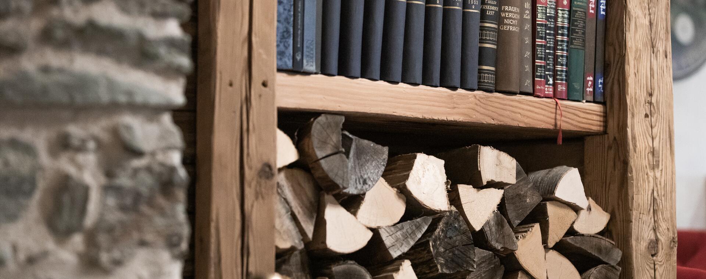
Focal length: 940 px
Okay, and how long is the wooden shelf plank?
approximately 0.53 m
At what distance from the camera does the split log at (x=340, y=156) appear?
approximately 1.41 m
